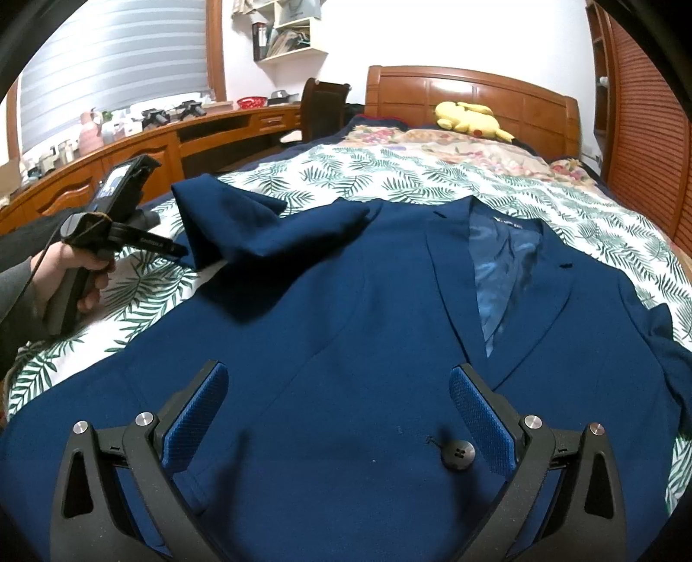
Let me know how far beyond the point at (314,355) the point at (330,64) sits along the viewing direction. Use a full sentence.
The point at (330,64) is more remote from the camera than the point at (314,355) by 1.333 m.

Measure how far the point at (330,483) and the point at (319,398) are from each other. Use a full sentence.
The point at (330,483) and the point at (319,398) are 0.049 m apart.

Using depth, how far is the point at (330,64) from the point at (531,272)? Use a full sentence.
Going straight from the point at (330,64) to the point at (531,272) covers 2.093 m.

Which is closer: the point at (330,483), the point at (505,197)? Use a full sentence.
Of the two, the point at (330,483) and the point at (505,197), the one nearest the camera is the point at (330,483).

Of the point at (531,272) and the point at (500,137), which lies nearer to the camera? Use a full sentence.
Between the point at (531,272) and the point at (500,137), the one more in the foreground is the point at (531,272).

